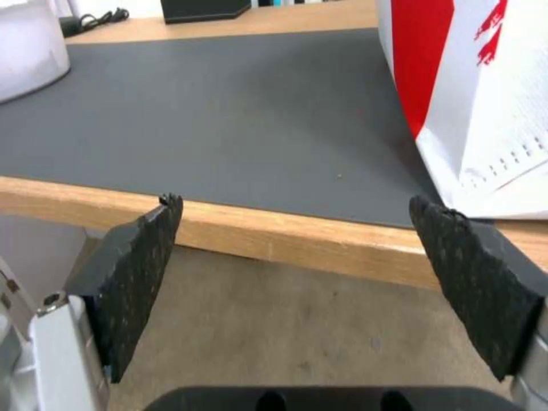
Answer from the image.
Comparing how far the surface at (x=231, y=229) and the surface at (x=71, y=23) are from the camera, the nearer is the surface at (x=231, y=229).
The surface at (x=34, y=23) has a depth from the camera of forty-one centimetres.
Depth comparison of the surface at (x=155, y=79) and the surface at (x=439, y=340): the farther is the surface at (x=439, y=340).
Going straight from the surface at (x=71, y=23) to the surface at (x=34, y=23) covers forty-six centimetres.
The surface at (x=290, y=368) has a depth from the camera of ninety-four centimetres.
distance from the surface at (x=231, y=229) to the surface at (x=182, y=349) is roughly ninety-seven centimetres
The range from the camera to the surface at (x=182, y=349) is one hundred three centimetres.
